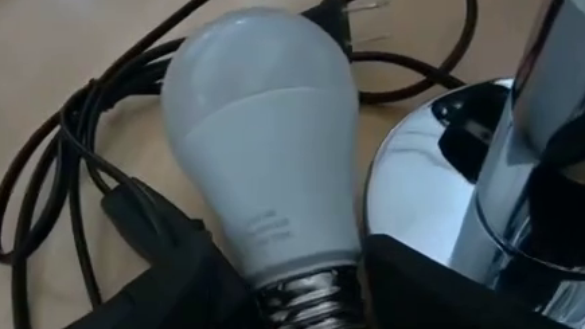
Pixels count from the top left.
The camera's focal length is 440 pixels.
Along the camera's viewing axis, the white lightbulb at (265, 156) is 11.1cm out.
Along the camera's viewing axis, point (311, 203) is 11.0cm out.
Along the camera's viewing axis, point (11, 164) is 16.9cm out.
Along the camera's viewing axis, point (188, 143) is 11.5cm out.
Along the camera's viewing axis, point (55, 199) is 15.1cm out.
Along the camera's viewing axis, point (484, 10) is 20.0cm out.
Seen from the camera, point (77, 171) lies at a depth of 16.0cm.
